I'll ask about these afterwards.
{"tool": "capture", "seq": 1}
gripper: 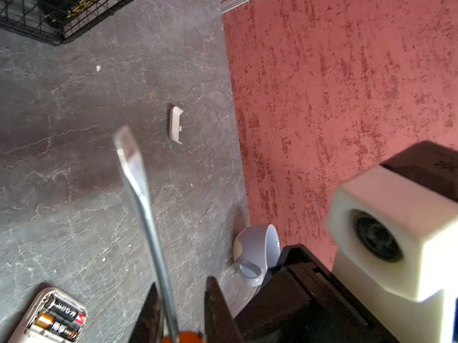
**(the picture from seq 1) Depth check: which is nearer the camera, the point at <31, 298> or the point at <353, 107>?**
The point at <31, 298>.

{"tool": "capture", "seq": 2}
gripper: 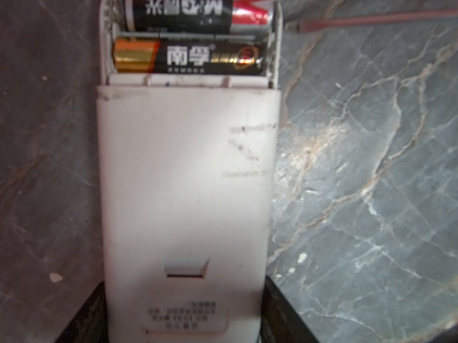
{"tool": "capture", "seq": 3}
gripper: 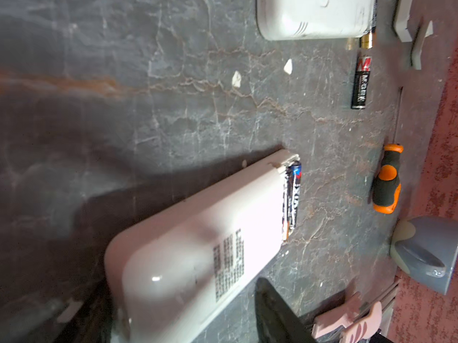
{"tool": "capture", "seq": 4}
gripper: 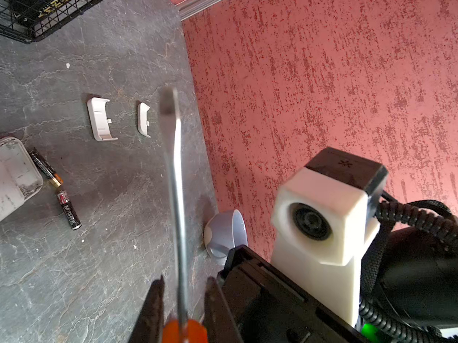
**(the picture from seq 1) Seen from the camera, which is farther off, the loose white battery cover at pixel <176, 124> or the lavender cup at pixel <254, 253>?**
The lavender cup.

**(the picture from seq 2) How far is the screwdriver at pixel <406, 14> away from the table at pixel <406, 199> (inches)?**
About 2.3in.

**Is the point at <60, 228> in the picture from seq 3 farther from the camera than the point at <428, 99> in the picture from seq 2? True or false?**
False.

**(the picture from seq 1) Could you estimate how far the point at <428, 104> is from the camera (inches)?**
About 23.4in.

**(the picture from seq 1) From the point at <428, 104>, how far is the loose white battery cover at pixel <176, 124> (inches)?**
About 21.0in.

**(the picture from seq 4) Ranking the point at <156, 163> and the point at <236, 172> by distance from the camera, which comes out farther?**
The point at <236, 172>.

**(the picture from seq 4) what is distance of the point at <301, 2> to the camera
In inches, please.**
About 26.4in.

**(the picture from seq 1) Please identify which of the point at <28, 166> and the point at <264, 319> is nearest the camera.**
The point at <264, 319>.

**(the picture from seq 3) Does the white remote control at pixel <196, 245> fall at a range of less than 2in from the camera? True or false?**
False.

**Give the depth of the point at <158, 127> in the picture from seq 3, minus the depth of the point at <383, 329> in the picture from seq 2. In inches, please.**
-0.9in.

